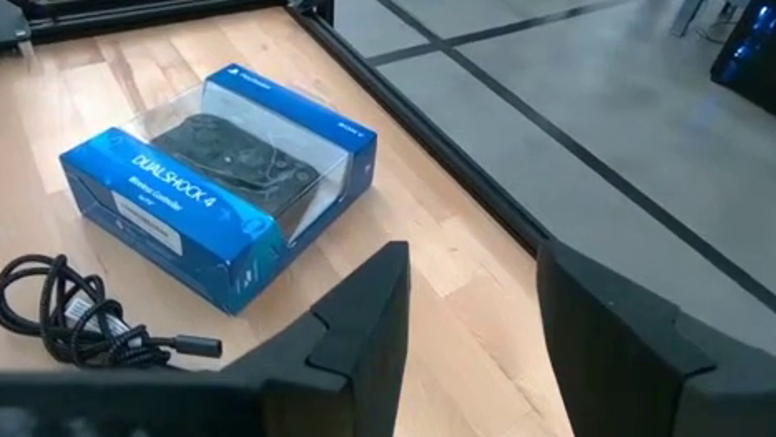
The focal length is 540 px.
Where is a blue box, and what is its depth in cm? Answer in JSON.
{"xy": [221, 180], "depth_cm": 42.6}
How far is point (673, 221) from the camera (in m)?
2.12
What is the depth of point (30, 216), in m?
0.45
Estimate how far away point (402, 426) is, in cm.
37.0
